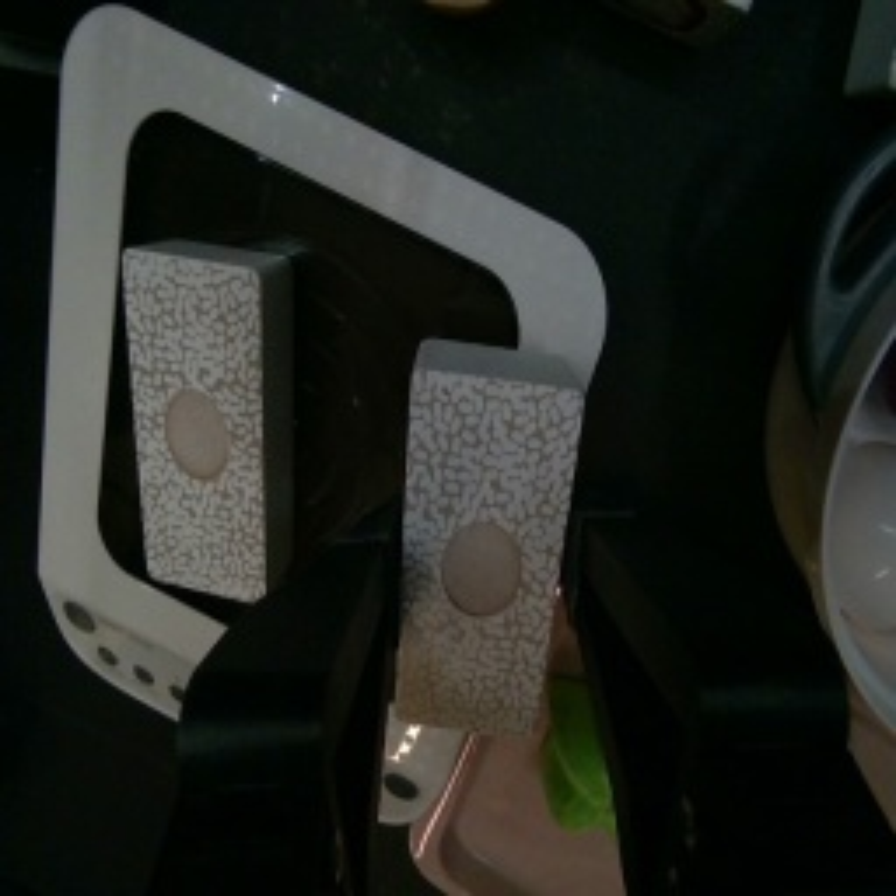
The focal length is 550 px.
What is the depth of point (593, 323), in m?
0.141
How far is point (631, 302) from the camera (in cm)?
16.6
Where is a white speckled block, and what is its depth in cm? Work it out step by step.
Pixel: (484, 544)
Endpoints: (404, 529), (556, 548)
Apparent size = sqrt((556 - 404)^2 + (548 - 529)^2) = 153 px
Real size: about 3.5 cm
Depth = focal length * real size / apparent size = 550 * 3.5 / 153 = 12.6 cm
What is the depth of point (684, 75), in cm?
14.9
